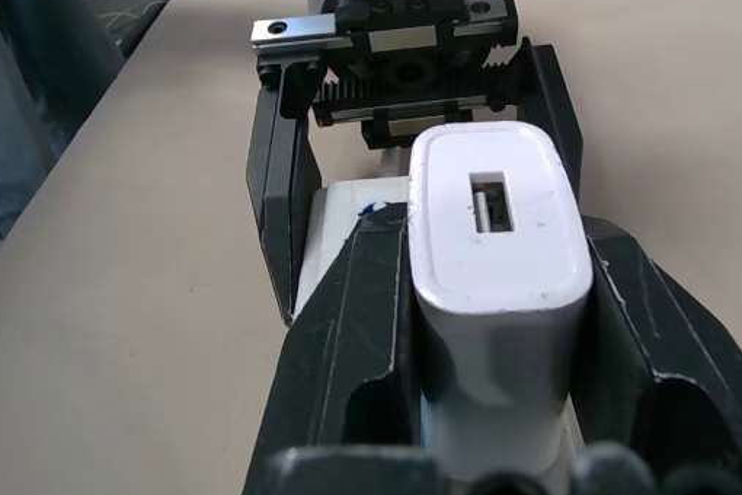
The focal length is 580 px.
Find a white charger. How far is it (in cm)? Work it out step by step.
Position in the image: (496, 239)
Edge pixels: (419, 304), (587, 293)
Size in pixels = sqrt((587 - 419)^2 + (304 - 293)^2) = 168 px
True size ≈ 2.0 cm
Depth = focal length * true size / size in pixels = 580 * 2.0 / 168 = 6.9 cm
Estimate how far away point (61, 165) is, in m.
0.236
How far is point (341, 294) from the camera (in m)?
0.069
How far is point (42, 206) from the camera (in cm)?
21.5
